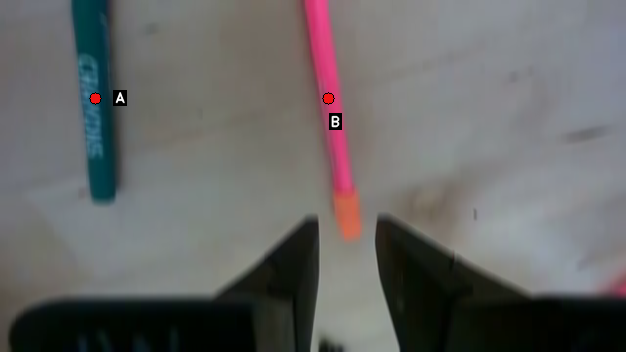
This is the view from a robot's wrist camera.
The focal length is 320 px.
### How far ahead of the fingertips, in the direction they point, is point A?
Approximately 0.5 centimetres

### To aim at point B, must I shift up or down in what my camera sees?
Up

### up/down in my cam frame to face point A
Up

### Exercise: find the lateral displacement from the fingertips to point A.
Left 8.0 centimetres

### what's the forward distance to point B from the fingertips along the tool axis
Approximately 2.2 centimetres

